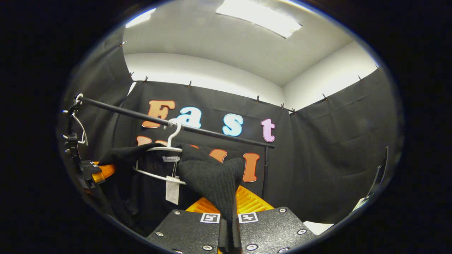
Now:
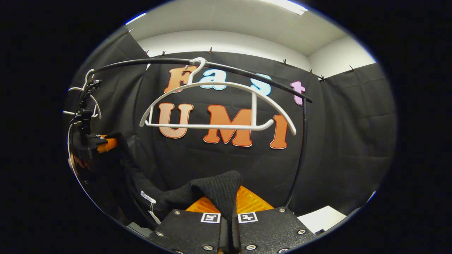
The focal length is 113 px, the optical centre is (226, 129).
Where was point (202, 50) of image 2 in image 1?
[181, 83]
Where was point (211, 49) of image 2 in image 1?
[190, 83]
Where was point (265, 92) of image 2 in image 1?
[236, 132]
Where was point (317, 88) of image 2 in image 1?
[287, 123]
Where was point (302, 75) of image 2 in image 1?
[273, 111]
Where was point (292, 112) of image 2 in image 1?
[261, 149]
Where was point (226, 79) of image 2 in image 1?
[201, 120]
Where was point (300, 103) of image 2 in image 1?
[269, 140]
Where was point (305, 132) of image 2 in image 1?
[266, 176]
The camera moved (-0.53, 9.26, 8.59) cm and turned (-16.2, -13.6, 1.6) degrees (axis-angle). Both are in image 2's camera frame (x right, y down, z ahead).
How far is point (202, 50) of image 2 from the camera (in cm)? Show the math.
Match in image 1: (181, 83)
Lens distortion: too large to triangulate
Estimated depth ≈ 94.3 cm
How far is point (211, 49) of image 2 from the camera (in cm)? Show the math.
Match in image 1: (190, 83)
Lens distortion: too large to triangulate
Estimated depth ≈ 92.3 cm
